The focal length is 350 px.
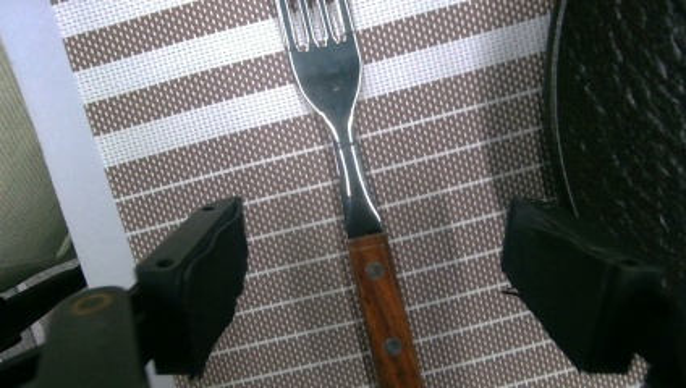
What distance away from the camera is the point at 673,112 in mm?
108

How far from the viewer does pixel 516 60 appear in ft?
0.389

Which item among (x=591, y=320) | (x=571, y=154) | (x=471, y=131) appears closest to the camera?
(x=591, y=320)

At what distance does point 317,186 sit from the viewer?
123 mm

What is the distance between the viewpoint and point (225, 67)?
117 mm

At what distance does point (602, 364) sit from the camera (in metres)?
0.065

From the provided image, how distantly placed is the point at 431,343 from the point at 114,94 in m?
0.142

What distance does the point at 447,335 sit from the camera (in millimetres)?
129

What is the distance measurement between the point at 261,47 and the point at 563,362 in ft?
0.515

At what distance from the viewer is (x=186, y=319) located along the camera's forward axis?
0.211ft

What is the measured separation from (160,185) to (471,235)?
4.35 inches

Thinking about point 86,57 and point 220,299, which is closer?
point 220,299

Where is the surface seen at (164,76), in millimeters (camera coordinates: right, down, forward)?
(-60, -39, 118)

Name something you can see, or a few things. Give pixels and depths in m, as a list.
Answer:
- wooden-handled fork [356,201]: 0.121 m

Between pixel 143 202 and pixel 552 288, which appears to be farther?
pixel 143 202

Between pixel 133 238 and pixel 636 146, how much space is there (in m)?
0.168

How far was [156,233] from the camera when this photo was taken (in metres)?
0.124

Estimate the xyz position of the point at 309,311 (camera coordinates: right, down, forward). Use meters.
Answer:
(-0.012, 0.043, 0.128)
